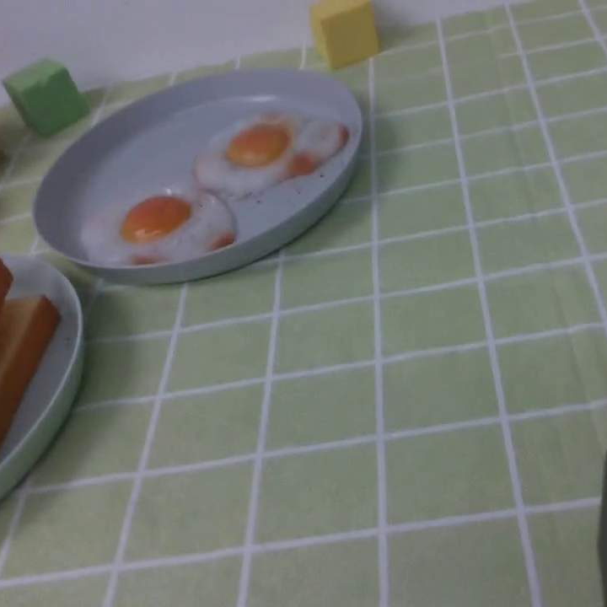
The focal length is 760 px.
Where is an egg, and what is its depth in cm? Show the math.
Location: (273, 146)
Endpoints: (195, 177), (339, 122)
Span in pixels = sqrt((339 - 195)^2 + (177 - 122)^2) = 154 px
Physical span ≈ 8.8 cm
Depth = focal length * physical span / span in pixels = 760 * 8.8 / 154 = 43.4 cm
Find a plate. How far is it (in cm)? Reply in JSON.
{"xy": [131, 157], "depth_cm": 47.0}
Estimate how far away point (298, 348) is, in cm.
33.3
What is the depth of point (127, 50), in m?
0.545
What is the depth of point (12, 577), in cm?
27.8
